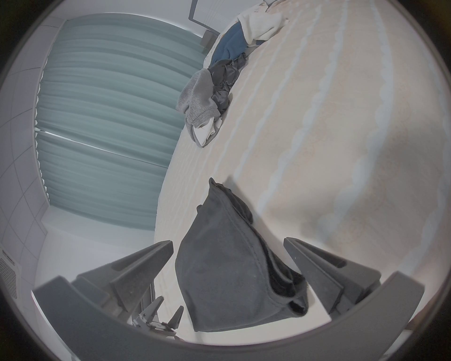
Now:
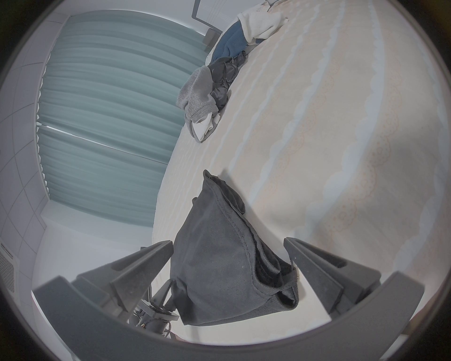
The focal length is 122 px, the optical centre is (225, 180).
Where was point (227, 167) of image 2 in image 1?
[233, 174]
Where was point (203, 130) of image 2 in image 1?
[204, 135]
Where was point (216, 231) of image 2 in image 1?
[224, 242]
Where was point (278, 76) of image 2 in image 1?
[282, 81]
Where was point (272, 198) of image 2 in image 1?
[281, 209]
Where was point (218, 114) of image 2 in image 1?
[219, 118]
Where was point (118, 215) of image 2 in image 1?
[119, 219]
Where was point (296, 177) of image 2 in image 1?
[307, 189]
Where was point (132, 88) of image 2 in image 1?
[130, 91]
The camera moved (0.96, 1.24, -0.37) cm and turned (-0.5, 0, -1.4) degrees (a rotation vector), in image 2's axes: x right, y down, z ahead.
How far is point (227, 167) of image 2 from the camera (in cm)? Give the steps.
In image 1: (233, 174)
Lens distortion: small
Without the rotation = (233, 174) rotated by (0.5, 0, 1.4) degrees = (233, 173)
Parallax in x = 233 - 227 = 6 px, too small to triangulate
Depth ≈ 22.0 cm
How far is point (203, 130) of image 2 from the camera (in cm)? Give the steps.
In image 1: (204, 135)
Lens distortion: small
Without the rotation = (204, 135) rotated by (0.5, 0, 1.4) degrees = (205, 133)
Parallax in y = 133 - 130 = 3 px, too small to triangulate
Depth ≈ 32.8 cm
